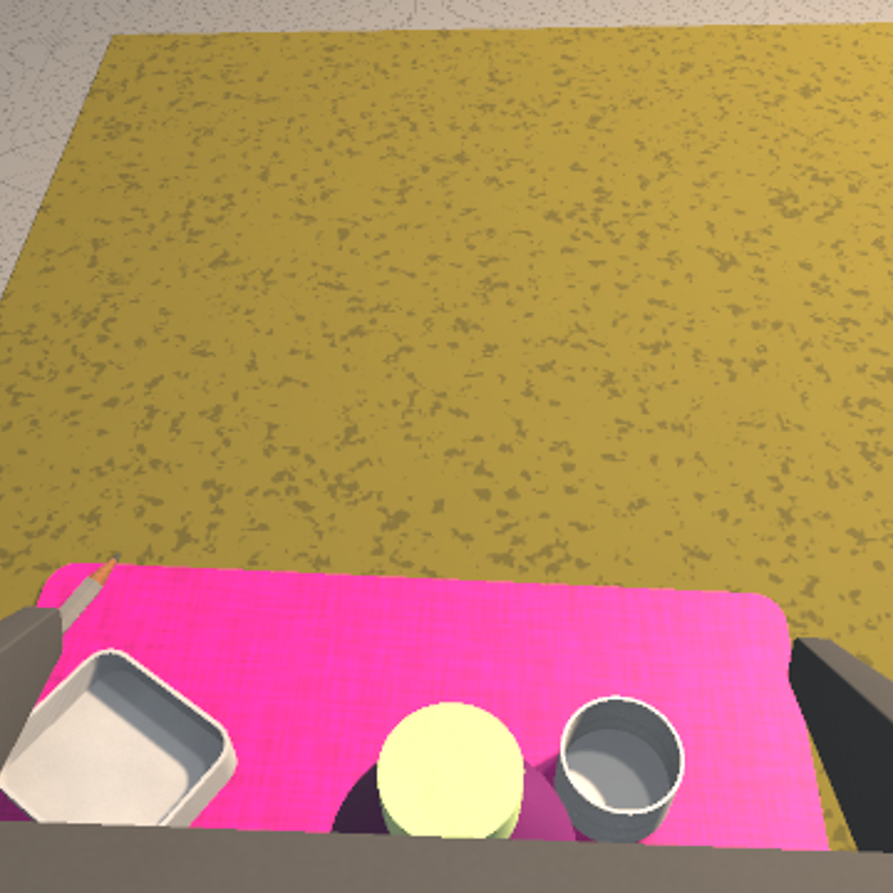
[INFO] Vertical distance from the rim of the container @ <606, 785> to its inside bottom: 1 in
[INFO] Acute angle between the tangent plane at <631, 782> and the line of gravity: 90 degrees
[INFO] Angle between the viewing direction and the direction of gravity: 41 degrees
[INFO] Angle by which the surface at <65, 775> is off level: 0 degrees
